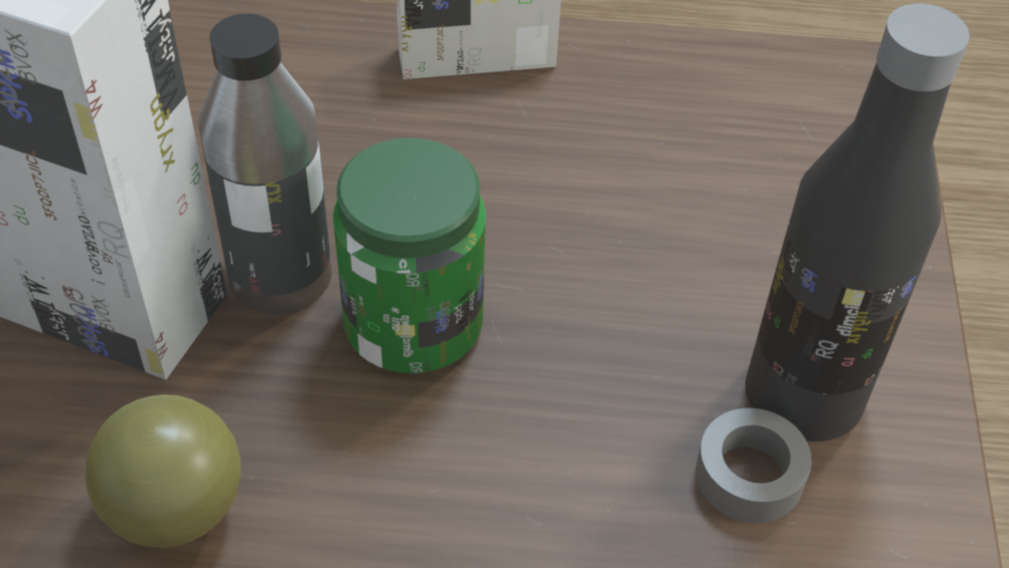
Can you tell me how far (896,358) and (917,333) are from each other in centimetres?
2.2

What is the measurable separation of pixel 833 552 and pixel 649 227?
8.30 inches

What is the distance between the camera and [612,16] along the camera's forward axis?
2.149 metres

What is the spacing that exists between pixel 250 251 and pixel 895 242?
12.01 inches

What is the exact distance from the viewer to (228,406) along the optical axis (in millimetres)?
668

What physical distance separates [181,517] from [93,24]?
8.15 inches

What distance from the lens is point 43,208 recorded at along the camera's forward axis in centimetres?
60.5

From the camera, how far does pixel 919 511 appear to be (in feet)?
2.104

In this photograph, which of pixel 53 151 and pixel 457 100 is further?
pixel 457 100

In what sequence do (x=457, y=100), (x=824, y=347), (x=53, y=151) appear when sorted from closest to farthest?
(x=53, y=151), (x=824, y=347), (x=457, y=100)

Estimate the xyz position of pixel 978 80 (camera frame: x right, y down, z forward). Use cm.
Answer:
(71.9, -30.9, 207.7)

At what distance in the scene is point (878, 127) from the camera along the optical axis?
0.530 metres

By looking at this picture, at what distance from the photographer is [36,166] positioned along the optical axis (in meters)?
0.583

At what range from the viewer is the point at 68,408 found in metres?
0.665

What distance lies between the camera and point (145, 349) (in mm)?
662

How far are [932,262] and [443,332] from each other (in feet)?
0.904

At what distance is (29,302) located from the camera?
26.55 inches

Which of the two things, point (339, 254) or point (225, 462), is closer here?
point (225, 462)

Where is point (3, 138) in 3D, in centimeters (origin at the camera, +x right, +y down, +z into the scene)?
(-21.1, -6.2, 57.7)

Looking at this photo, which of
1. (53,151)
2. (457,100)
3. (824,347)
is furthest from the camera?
(457,100)

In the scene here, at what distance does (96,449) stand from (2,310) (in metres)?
0.145

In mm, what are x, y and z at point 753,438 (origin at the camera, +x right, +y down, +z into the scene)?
(119, 74, 655)

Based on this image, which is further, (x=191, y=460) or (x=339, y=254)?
(x=339, y=254)
